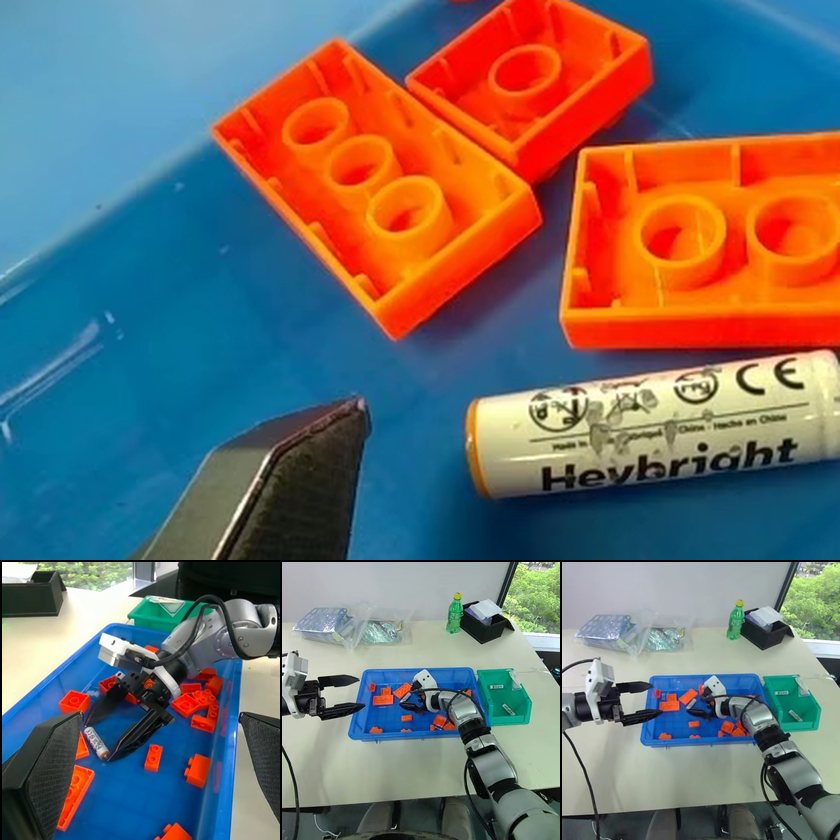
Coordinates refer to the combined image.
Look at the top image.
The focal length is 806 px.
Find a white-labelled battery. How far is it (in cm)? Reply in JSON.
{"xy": [659, 424], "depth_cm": 10.3}
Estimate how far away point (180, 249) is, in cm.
15.5
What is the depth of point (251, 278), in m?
0.147
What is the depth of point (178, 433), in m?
0.135
